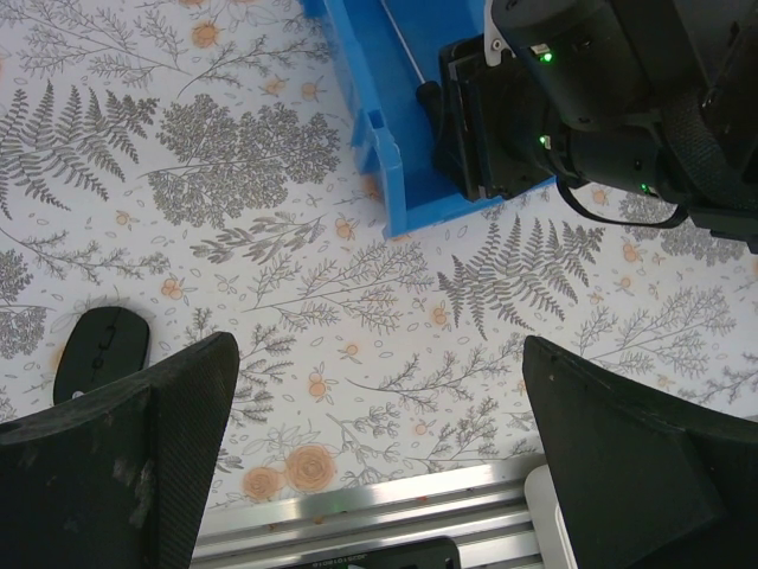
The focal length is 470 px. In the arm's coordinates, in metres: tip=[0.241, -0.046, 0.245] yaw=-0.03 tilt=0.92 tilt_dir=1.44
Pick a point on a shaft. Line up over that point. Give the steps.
Shaft: at (408, 49)
Going straight down, the gripper lands at: (346, 321)
Error right in the image ~ 0.051 m
Error up in the image ~ 0.228 m
Image right, in the arm's axes = (cos(yaw), sin(yaw)) = (cos(-0.03), sin(-0.03)) = (1.000, -0.030)
Image up, in the arm's axes = (-sin(yaw), cos(yaw)) = (0.030, 1.000)
Move = error right * image right + error up * image up = 0.051 * (1.000, -0.030) + 0.228 * (0.030, 1.000) = (0.058, 0.226) m
New position = tip + move = (0.241, -0.046) + (0.058, 0.226) = (0.299, 0.180) m
Length of the move = sqrt(0.058**2 + 0.226**2) = 0.233 m
Lined up before moving (within 0.02 m)? 0.233 >= 0.02, so no
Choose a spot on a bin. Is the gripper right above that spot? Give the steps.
Bin: at (376, 144)
Going straight down, the gripper lands at: (346, 321)
Error right in the image ~ 0.014 m
Error up in the image ~ 0.109 m
Image right, in the arm's axes = (cos(yaw), sin(yaw)) = (cos(-0.03), sin(-0.03)) = (1.000, -0.030)
Image up, in the arm's axes = (-sin(yaw), cos(yaw)) = (0.030, 1.000)
Move = error right * image right + error up * image up = 0.014 * (1.000, -0.030) + 0.109 * (0.030, 1.000) = (0.017, 0.109) m
New position = tip + move = (0.241, -0.046) + (0.017, 0.109) = (0.258, 0.063) m
Length of the move = sqrt(0.017**2 + 0.109**2) = 0.110 m
Lined up (within 0.02 m)? 0.110 >= 0.02, so no
